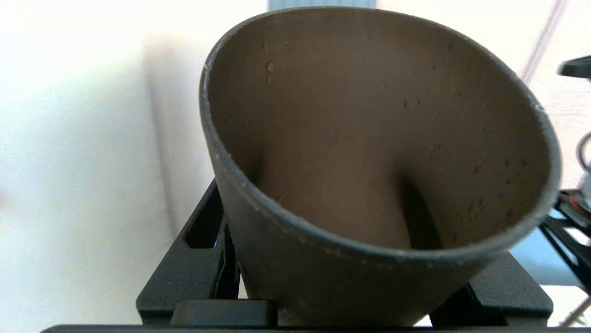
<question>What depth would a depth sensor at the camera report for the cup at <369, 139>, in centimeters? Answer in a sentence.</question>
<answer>The depth is 11.8 centimeters.</answer>
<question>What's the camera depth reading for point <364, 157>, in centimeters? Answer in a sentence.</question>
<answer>I'd estimate 12.2 centimeters.</answer>
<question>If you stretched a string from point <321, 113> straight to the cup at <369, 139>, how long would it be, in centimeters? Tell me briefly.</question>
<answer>Around 2.1 centimeters, point to point.</answer>
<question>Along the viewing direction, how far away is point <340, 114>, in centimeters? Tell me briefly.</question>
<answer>11.6 centimeters, roughly.</answer>
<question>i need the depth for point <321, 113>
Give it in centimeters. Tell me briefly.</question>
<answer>About 11.6 centimeters from the camera.</answer>
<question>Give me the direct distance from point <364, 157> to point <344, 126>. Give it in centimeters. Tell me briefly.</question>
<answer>Around 1.5 centimeters, point to point.</answer>
